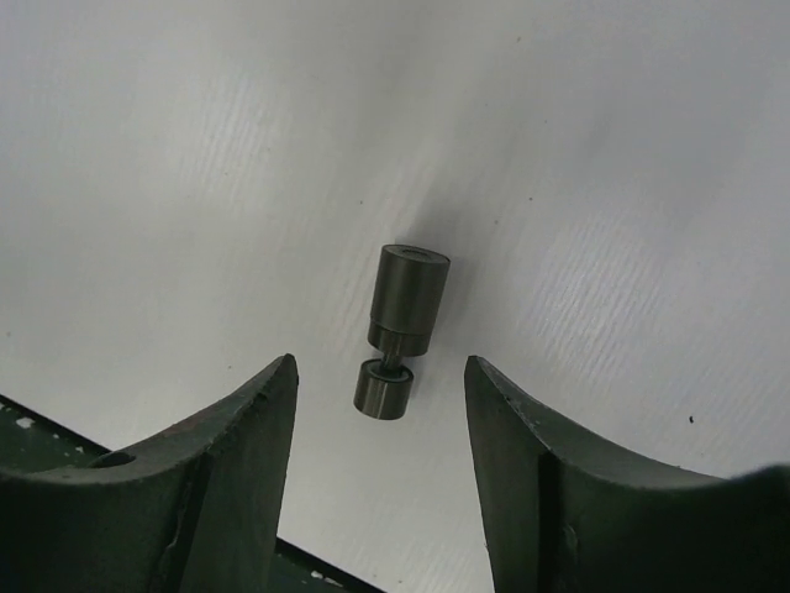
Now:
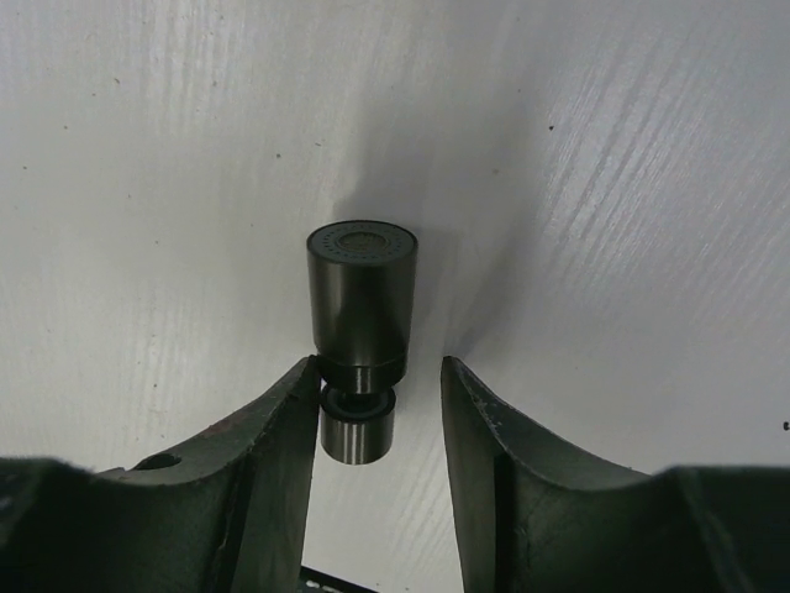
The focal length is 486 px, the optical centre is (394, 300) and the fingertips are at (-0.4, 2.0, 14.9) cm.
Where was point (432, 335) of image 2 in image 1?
[447, 337]
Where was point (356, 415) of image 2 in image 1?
[385, 378]
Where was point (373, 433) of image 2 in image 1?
[395, 394]
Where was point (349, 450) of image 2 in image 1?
[377, 401]
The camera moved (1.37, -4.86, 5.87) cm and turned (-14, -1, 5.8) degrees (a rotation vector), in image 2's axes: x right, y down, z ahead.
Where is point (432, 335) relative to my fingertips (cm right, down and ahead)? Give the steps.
Same point in image 1: (447, 337)
Lens distortion: small
Corrected for the turn = (447, 337) rotated by (14, 1, -5.8) degrees = (454, 211)
Disparity in y = 211 - 335 = -124 px
Pixels from centre = 211 - 300 = -89 px
Depth = (focal length × move down - pixels from centre × move ahead) / disparity = (486 × (-4.86) - (-89) × 5.87) / (-124) = (-2361.96 - (-522.43)) / (-124) = -1839.53 / (-124) = 14.8 cm
Right of the camera = (x - centre x) × depth / focal length = (432 - 394) × 14.8 / 486 = 1.2 cm
Down from the camera = (y - centre y) × depth / focal length = (335 - 300) × 14.8 / 486 = 1.1 cm
From the fingertips = (right, down, depth) - fingertips = (1.2, 1.1, 14.8) - (-0.4, 2.0, 14.9) = (1.6, -0.9, -0.1) cm
Between the fingers? maybe
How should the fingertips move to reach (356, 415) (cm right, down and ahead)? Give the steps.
Same point in image 1: (385, 378)
Lens distortion: small
Corrected for the turn = (385, 378) rotated by (14, 1, -5.8) degrees = (395, 259)
Disparity in y = 259 - 415 = -156 px
Pixels from centre = 259 - 300 = -41 px
Depth = (focal length × move down - pixels from centre × move ahead) / disparity = (486 × (-4.86) - (-41) × 5.87) / (-156) = (-2361.96 - (-240.67)) / (-156) = -2121.29 / (-156) = 13.6 cm
Right of the camera = (x - centre x) × depth / focal length = (356 - 394) × 13.6 / 486 = -1.1 cm
Down from the camera = (y - centre y) × depth / focal length = (415 - 300) × 13.6 / 486 = 3.2 cm
From the fingertips = (right, down, depth) - fingertips = (-1.1, 3.2, 13.6) - (-0.4, 2.0, 14.9) = (-0.7, 1.2, -1.3) cm
Between the fingers? yes
